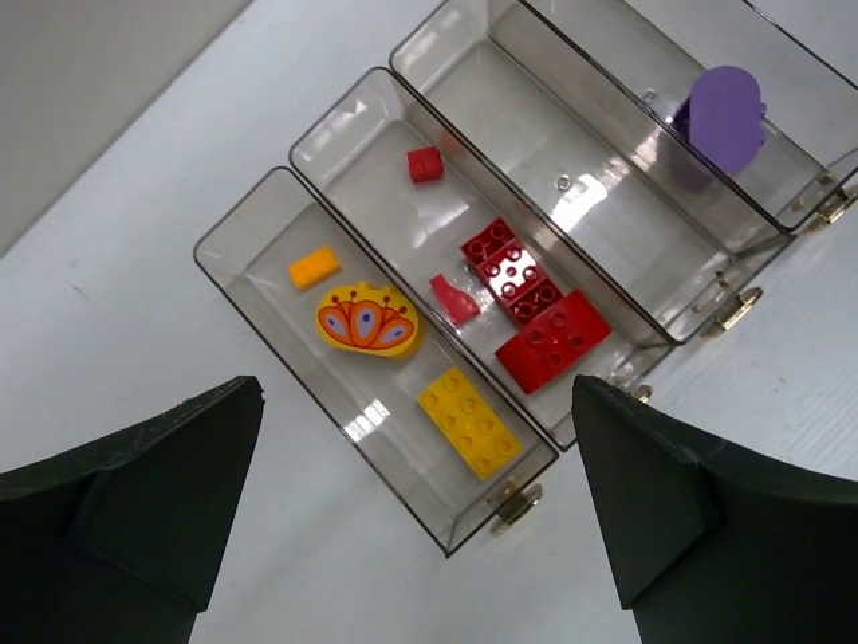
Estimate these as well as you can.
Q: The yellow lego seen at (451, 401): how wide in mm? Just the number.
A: 30
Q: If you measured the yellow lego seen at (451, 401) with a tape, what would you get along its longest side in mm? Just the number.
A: 63
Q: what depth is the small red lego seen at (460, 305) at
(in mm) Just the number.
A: 324
